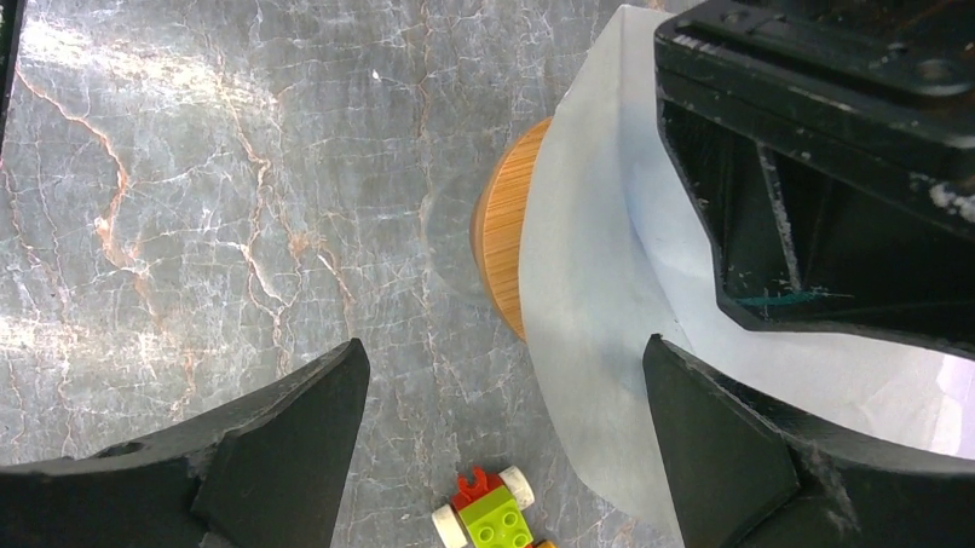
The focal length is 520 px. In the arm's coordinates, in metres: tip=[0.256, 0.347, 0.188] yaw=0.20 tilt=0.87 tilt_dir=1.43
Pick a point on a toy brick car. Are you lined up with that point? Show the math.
Toy brick car: at (489, 501)
Spot straight below the gripper: (398, 297)
Error right in the image: about 0.044 m
Error up in the image: about -0.120 m
Image right, in the arm's axes = (cos(yaw), sin(yaw)) = (cos(0.20), sin(0.20)) = (0.980, 0.199)
Image up, in the arm's axes = (-sin(yaw), cos(yaw)) = (-0.199, 0.980)
Move = error right * image right + error up * image up = 0.044 * (0.980, 0.199) + (-0.120) * (-0.199, 0.980) = (0.067, -0.109) m
New position = tip + move = (0.256, 0.347) + (0.067, -0.109) = (0.323, 0.238) m
Length of the move = sqrt(0.067^2 + (-0.109)^2) = 0.128 m
Lined up (within 0.02 m)? 0.128 >= 0.02, so no
